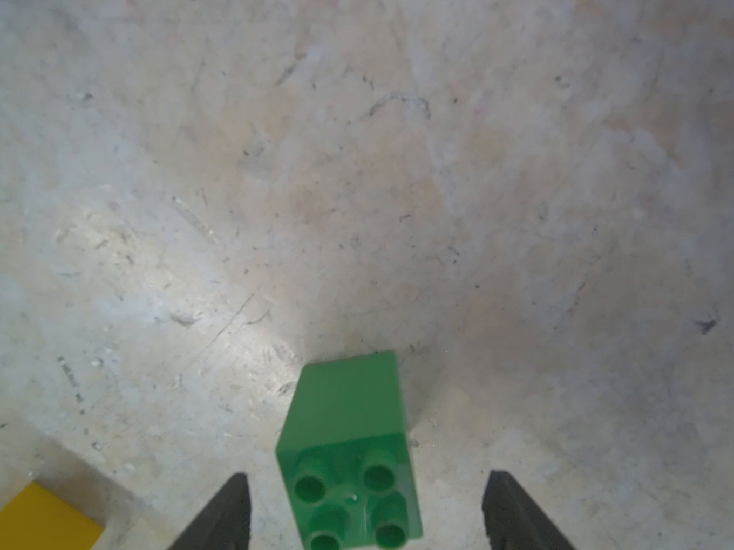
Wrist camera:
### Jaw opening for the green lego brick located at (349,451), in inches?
1.2

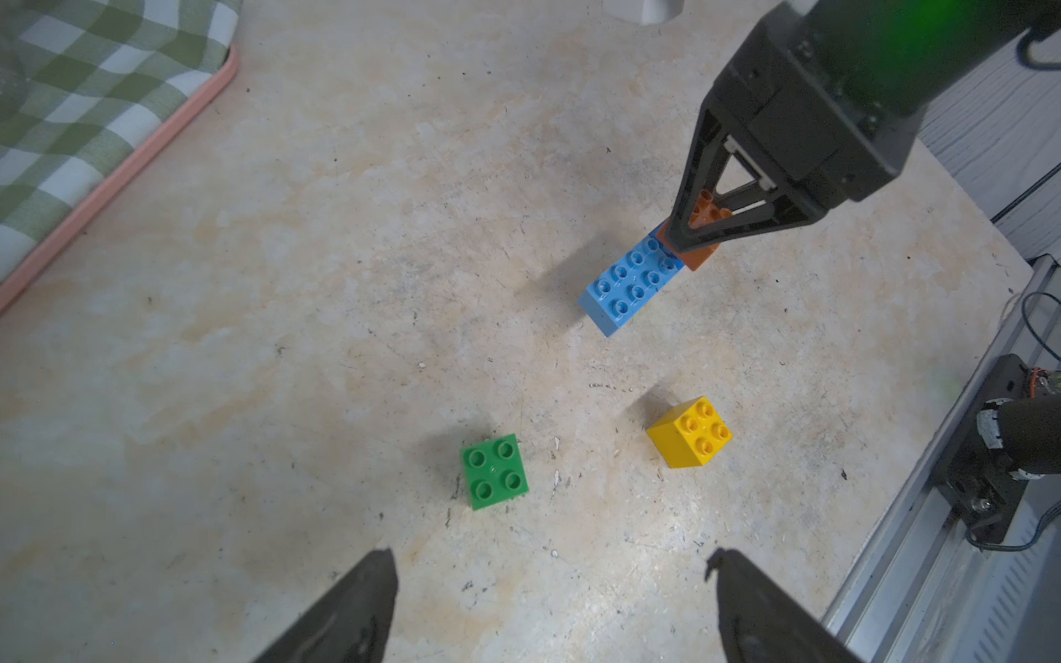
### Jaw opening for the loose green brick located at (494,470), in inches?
1.2

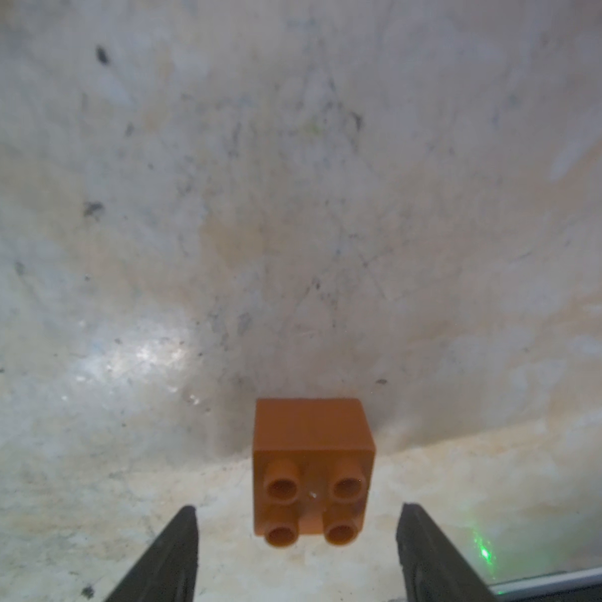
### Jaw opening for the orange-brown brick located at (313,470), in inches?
1.2

